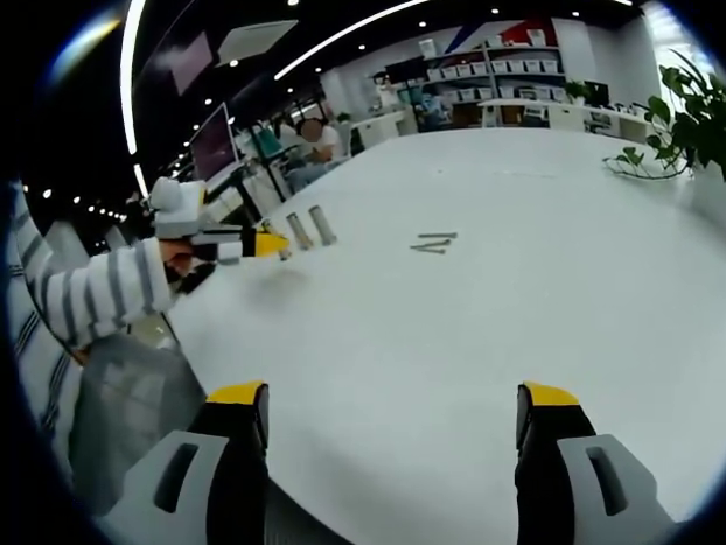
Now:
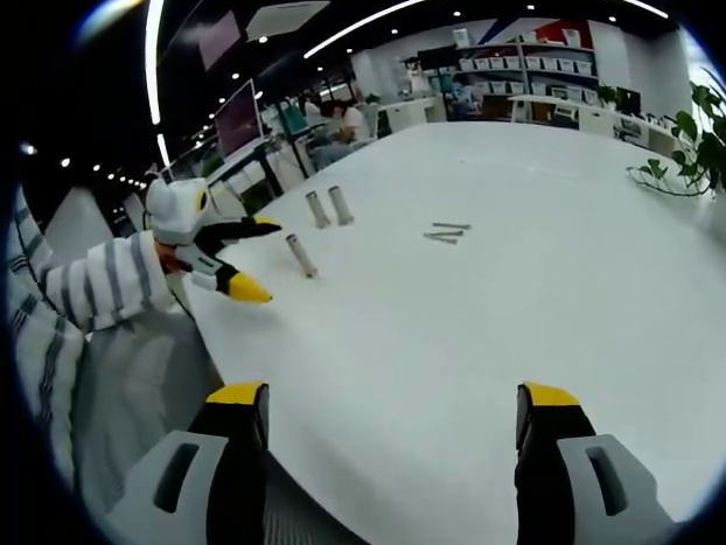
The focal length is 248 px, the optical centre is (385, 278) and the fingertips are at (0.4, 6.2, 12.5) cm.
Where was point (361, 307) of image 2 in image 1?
[353, 324]
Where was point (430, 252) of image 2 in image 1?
[418, 264]
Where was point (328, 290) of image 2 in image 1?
[317, 309]
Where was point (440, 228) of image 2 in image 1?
[426, 239]
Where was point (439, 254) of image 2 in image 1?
[427, 266]
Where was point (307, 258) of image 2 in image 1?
[292, 280]
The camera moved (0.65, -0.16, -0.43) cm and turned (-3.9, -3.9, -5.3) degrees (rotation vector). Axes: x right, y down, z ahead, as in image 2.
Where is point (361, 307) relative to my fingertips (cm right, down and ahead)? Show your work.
In image 1: (353, 324)
Lens distortion: small
Without the rotation = (353, 324) rotated by (3.9, 3.9, 5.3) degrees = (367, 304)
Shift in x = 367 − 361 = 6 px, too small to triangulate
Estimated depth ≈ 25.2 cm
Right of the camera = (x − centre x) × depth ÷ focal length = (361 − 385) × 25.2 ÷ 248 = -2.4 cm
Down from the camera = (y − centre y) × depth ÷ focal length = (307 − 278) × 25.2 ÷ 248 = 2.9 cm
From the fingertips = (right, down, depth) − fingertips = (-2.4, 2.9, 25.2) − (0.4, 6.2, 12.5) = (-2.8, -3.3, 12.7) cm
Between the fingers? no
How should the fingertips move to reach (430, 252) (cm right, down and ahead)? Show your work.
In image 1: (418, 264)
Lens distortion: small
Without the rotation = (418, 264) rotated by (3.9, 3.9, 5.3) degrees = (438, 251)
Shift in x = 438 − 430 = 8 px, too small to triangulate
Estimated depth ≈ 28.7 cm
Right of the camera = (x − centre x) × depth ÷ focal length = (430 − 385) × 28.7 ÷ 248 = 5.2 cm
Down from the camera = (y − centre y) × depth ÷ focal length = (252 − 278) × 28.7 ÷ 248 = -3.0 cm
From the fingertips = (right, down, depth) − fingertips = (5.2, -3.0, 28.7) − (0.4, 6.2, 12.5) = (4.8, -9.2, 16.2) cm
Between the fingers? no
